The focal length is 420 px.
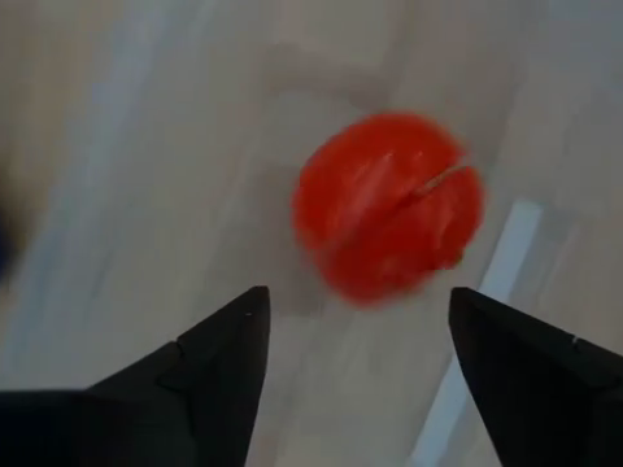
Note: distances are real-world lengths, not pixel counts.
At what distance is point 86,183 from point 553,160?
166 millimetres

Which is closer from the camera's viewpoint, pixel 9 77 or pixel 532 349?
pixel 532 349

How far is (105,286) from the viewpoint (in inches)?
5.82

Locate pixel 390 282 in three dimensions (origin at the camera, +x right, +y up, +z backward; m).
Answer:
(0.021, -0.013, -0.109)

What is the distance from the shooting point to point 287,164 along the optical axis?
146mm

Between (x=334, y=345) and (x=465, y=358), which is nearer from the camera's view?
(x=465, y=358)

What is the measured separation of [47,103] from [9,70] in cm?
1.5

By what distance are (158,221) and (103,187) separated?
0.02m

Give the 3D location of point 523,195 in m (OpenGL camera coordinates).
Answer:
(0.079, 0.014, -0.153)

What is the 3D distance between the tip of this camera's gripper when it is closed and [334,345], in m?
0.05

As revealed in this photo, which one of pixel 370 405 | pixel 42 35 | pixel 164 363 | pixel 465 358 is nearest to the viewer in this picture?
pixel 164 363

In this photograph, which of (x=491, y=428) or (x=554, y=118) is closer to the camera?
(x=491, y=428)

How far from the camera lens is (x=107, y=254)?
0.481ft

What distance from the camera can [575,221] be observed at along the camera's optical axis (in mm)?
155

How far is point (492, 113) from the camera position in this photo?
149 mm

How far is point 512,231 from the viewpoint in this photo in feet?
0.51

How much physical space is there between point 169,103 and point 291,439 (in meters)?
0.13

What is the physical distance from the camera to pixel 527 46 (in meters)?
0.15

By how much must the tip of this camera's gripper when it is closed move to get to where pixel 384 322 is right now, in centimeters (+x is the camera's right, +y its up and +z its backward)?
(1.4, -1.3, -4.7)

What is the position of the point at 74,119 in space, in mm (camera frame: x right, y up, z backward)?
(-78, 37, -140)

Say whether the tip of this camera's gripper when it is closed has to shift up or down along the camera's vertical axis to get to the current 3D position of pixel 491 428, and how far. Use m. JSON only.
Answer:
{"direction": "down", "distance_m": 0.021}

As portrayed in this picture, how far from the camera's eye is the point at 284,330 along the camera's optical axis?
0.15 m

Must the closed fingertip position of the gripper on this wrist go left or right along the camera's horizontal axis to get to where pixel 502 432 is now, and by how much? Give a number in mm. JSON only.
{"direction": "right", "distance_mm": 24}

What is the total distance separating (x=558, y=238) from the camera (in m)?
0.16

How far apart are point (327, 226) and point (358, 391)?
8.1 centimetres

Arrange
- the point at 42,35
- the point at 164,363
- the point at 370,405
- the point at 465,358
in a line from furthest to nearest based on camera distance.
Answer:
the point at 370,405 → the point at 42,35 → the point at 465,358 → the point at 164,363
